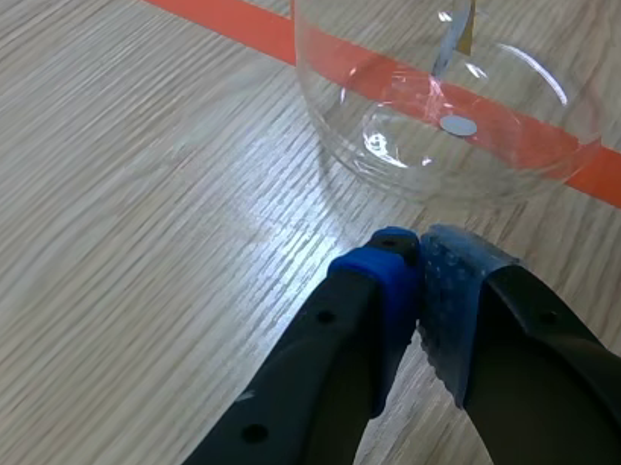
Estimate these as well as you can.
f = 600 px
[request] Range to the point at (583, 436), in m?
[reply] about 0.071 metres
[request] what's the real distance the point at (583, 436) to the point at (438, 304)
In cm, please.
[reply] about 4.4 centimetres
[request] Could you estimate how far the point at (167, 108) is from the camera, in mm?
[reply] about 210 millimetres
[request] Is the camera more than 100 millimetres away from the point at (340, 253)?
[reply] yes
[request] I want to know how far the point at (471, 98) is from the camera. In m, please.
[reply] about 0.194 metres
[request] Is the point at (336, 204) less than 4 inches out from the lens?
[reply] no
